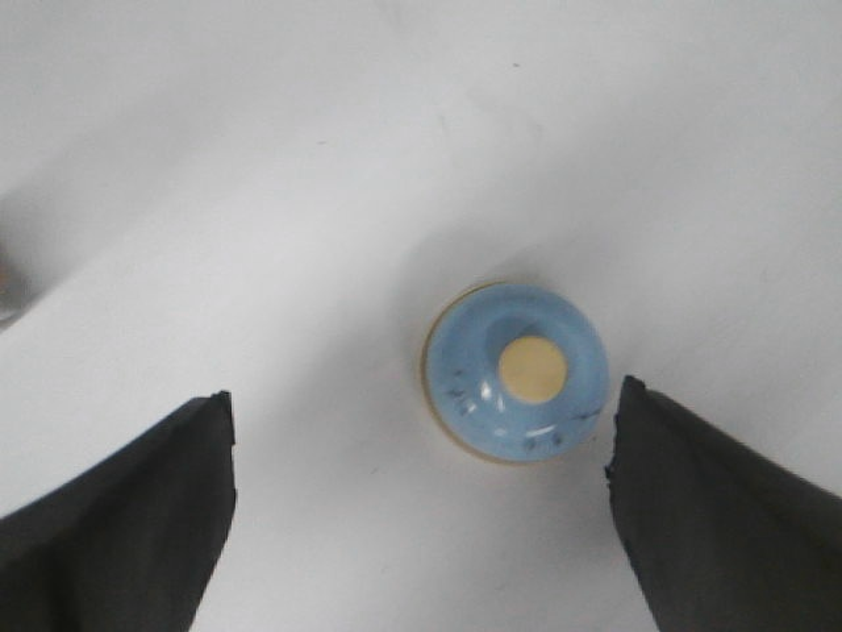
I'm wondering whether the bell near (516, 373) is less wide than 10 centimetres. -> Yep
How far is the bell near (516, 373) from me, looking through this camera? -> 18.6 centimetres
